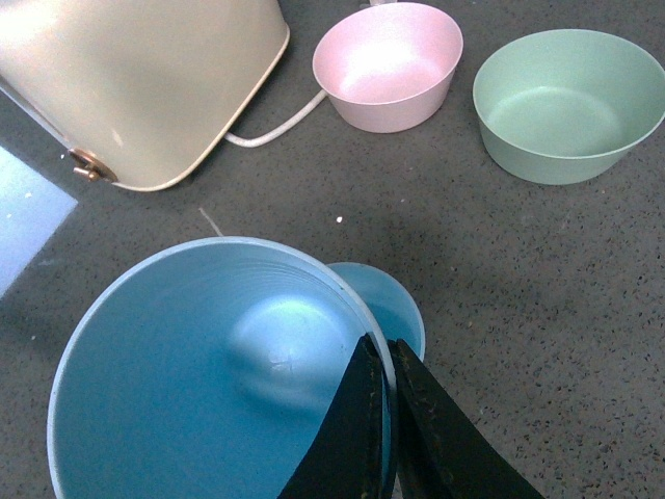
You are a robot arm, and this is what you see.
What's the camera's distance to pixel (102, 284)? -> Roughly 34.0 centimeters from the viewpoint.
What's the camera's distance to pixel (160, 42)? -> About 28.4 centimeters.
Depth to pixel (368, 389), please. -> Approximately 7.8 centimeters.
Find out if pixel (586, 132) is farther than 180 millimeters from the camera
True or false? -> true
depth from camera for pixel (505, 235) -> 28.1 centimeters from the camera.
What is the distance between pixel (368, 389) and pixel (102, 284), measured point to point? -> About 32.9 centimeters apart.
